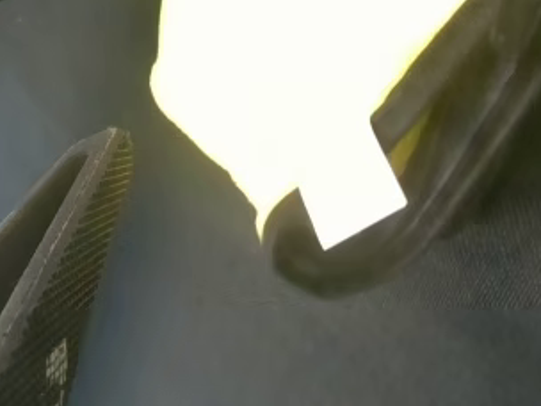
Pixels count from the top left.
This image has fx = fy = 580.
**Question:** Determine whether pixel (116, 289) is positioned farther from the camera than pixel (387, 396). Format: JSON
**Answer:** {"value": true}

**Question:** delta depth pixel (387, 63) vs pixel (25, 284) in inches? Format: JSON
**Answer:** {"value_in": 2.1}

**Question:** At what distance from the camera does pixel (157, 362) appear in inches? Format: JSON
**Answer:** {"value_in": 12.4}

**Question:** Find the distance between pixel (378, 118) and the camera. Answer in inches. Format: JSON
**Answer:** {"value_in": 5.4}

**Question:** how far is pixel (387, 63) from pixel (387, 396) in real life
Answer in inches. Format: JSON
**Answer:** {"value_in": 5.0}

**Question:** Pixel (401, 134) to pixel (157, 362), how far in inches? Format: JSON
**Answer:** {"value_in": 8.8}

